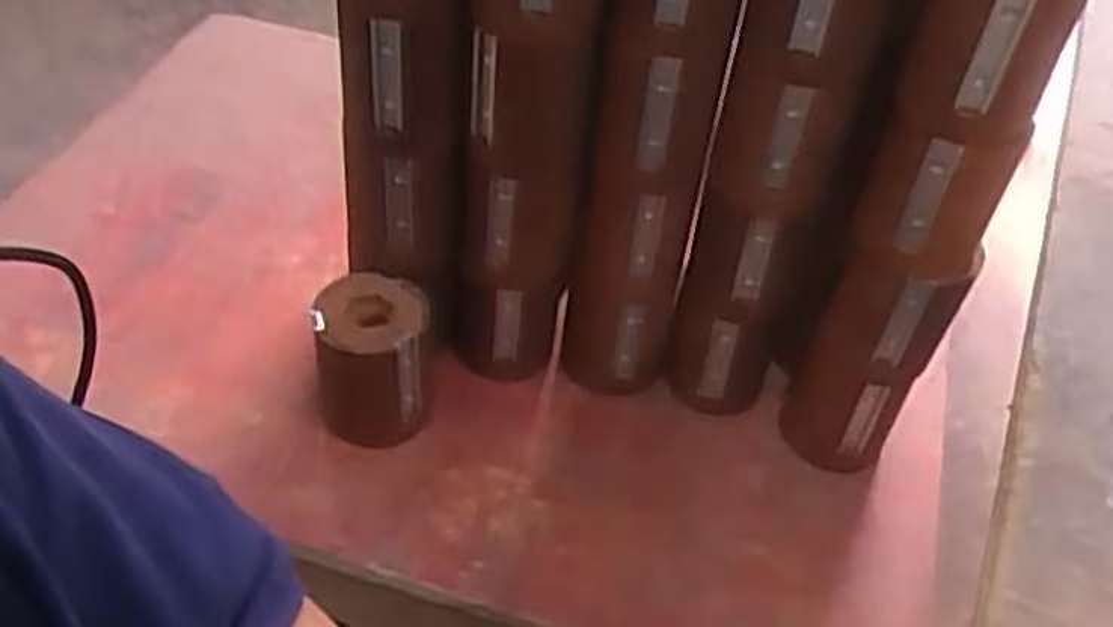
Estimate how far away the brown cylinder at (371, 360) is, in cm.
80.0
